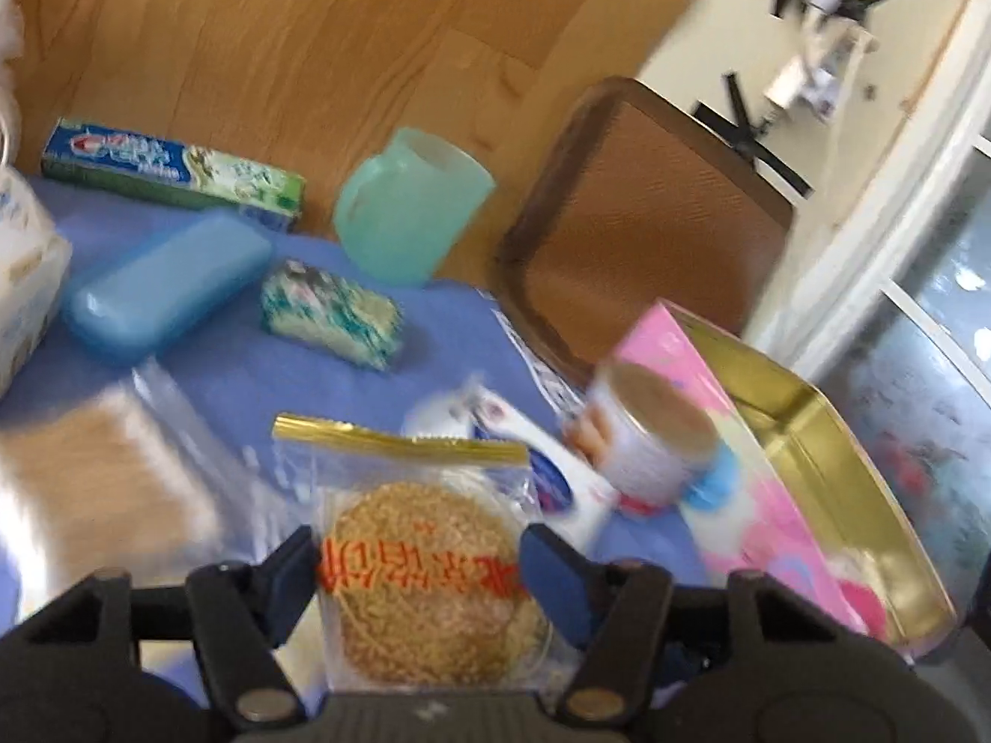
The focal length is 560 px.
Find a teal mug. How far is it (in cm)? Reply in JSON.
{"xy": [410, 204], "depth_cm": 36.0}
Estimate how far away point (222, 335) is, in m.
0.261
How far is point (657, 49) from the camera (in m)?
0.396
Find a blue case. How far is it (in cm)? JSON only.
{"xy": [166, 284], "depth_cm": 22.5}
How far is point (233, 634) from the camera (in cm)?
7.3
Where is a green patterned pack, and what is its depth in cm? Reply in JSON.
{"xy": [332, 312], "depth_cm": 28.1}
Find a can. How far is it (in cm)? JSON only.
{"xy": [651, 440], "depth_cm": 27.2}
